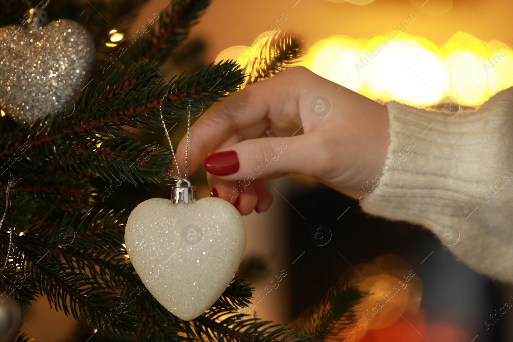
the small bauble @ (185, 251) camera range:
0.200 m
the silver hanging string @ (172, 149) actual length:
0.050 m
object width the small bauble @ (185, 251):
0.058 m
